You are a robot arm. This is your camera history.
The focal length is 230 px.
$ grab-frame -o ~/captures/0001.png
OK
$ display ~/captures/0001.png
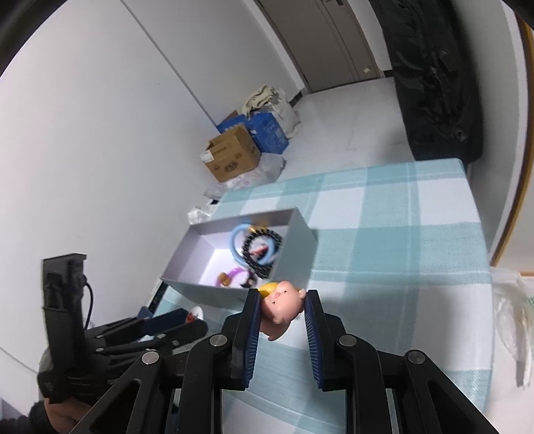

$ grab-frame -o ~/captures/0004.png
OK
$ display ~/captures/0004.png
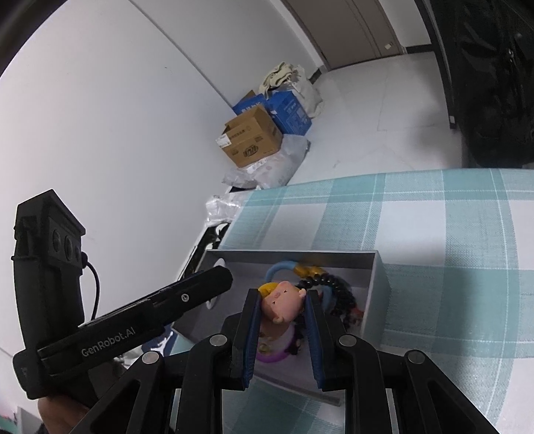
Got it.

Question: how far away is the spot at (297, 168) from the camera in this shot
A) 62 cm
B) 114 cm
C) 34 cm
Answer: B

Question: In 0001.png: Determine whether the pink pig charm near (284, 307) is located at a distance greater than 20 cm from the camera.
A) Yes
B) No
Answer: B

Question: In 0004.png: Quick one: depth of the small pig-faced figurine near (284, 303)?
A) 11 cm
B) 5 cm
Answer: A

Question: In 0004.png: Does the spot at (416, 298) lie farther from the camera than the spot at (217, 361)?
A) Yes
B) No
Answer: A

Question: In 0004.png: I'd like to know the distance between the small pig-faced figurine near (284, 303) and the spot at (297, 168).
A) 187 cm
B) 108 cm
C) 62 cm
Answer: B

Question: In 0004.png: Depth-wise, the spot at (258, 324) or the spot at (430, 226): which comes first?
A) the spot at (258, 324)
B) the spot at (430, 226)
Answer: A

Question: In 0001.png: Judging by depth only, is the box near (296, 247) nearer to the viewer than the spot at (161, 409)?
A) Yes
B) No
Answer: B

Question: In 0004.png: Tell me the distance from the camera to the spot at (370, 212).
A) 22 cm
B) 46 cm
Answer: A

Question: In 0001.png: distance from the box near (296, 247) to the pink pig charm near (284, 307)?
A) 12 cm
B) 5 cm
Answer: A

